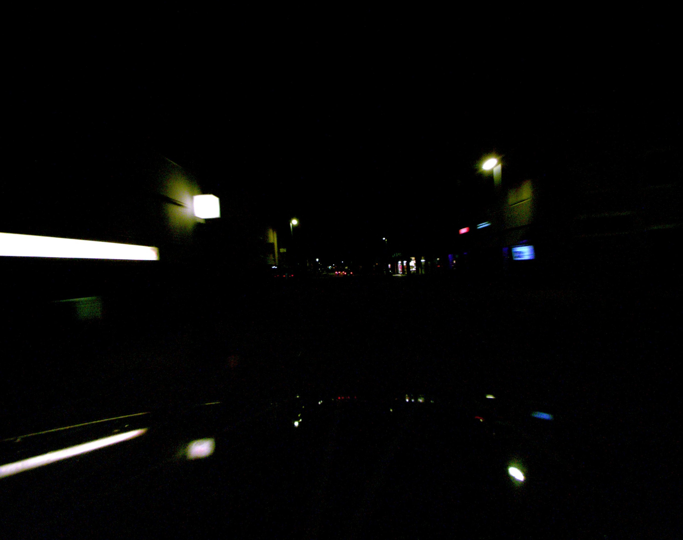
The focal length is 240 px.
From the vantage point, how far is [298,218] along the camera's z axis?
152 feet

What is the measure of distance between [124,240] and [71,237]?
5.54 metres

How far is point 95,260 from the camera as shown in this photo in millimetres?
5461

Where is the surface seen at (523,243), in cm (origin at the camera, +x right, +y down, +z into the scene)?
(919, -147, 1221)

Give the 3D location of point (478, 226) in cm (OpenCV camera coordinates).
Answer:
(885, -302, 1566)

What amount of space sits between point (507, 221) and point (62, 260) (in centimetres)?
1690

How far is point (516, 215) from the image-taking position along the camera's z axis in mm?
12343

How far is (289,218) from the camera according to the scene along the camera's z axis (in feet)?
101

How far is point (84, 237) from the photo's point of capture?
6.90 ft

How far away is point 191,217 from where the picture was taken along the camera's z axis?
909cm

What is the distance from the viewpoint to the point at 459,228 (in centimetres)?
1875

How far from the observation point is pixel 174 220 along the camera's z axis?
816 cm

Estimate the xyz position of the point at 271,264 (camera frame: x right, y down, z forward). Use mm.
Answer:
(-5854, -637, 19553)

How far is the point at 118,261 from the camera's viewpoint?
603 cm

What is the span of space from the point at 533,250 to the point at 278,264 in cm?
1896
